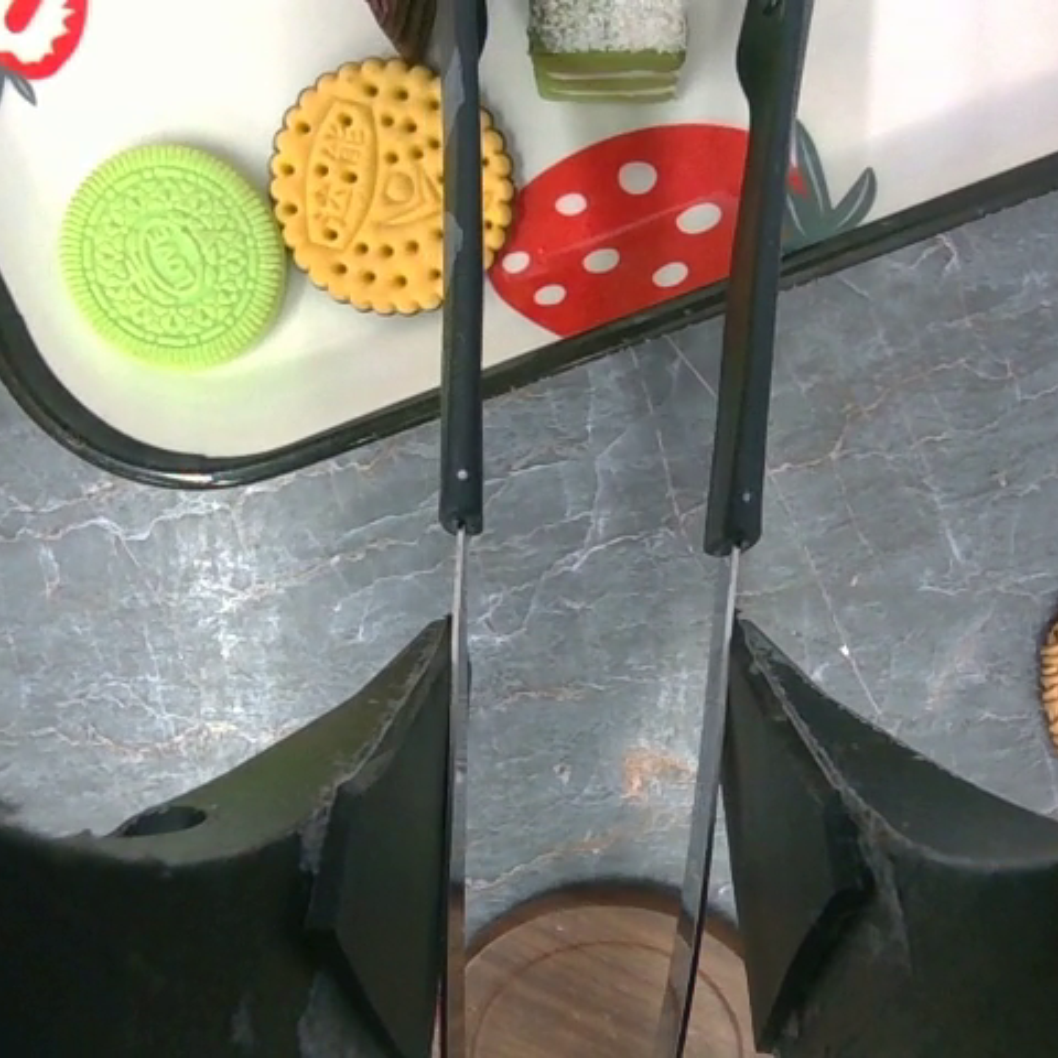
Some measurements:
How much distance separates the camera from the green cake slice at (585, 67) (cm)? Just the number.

17.1

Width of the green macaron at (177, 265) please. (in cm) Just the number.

4.4

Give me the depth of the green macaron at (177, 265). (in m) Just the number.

0.192

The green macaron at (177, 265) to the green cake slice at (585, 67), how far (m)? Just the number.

0.090

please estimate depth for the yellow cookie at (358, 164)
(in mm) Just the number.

190

